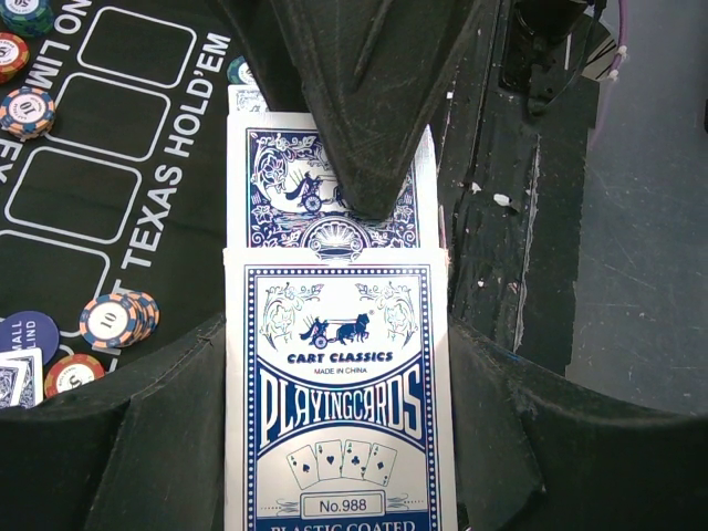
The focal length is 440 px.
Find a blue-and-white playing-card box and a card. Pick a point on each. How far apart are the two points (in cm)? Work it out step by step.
Blue-and-white playing-card box: pixel (340, 417), depth ≈ 11.7 cm
Card: pixel (357, 450), depth ≈ 11.6 cm
Gap in the image plane ≈ 1.0 cm
Depth gap = 11.7 - 11.6 = 0.1 cm
Straight-line distance = √(gap in the image plane² + depth gap²) = √(1.0² + 0.1²) = 1.0 cm
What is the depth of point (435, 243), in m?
0.13
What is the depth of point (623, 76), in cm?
49.6
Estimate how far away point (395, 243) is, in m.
0.13
